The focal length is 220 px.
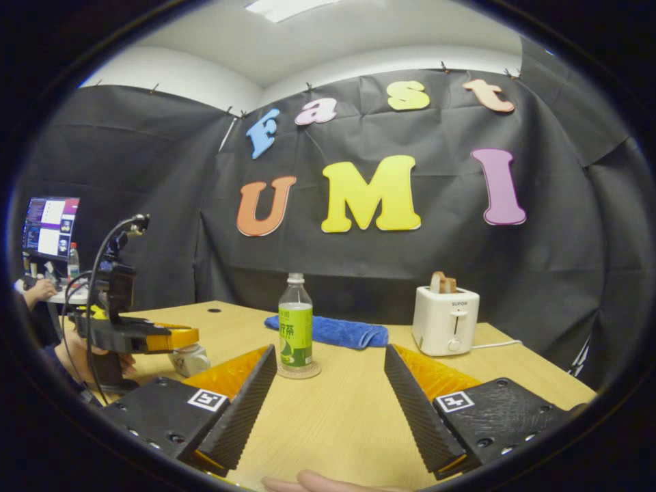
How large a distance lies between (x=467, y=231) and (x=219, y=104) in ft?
6.380

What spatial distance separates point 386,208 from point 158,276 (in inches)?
45.04

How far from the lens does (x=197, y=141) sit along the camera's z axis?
3.719 ft

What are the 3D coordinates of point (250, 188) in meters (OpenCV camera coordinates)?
(-0.398, -0.336, 1.045)

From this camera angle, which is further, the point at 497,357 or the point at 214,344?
the point at 214,344

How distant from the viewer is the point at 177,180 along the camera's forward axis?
1.024 m

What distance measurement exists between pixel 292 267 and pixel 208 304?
0.460m

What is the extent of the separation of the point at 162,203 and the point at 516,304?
64.58 inches

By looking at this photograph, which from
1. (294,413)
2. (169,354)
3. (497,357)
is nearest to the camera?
(294,413)

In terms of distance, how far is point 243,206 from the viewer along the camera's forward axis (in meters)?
1.038

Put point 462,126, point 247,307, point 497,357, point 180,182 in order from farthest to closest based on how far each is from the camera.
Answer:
1. point 180,182
2. point 247,307
3. point 462,126
4. point 497,357

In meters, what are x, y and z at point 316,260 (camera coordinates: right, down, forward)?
(-0.043, 0.060, 0.789)

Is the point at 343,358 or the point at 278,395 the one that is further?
the point at 343,358

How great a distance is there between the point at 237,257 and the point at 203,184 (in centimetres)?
64.0

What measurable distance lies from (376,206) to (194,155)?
1.223 meters

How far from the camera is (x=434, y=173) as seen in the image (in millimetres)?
640

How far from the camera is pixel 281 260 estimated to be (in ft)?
2.818

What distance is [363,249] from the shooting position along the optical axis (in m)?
0.717

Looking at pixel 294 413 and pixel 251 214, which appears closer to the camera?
pixel 294 413

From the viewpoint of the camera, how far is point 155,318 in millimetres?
544

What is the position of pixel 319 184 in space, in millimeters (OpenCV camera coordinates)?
(-36, -282, 854)

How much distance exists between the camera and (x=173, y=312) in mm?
654

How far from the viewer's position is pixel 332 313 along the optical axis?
2.478ft
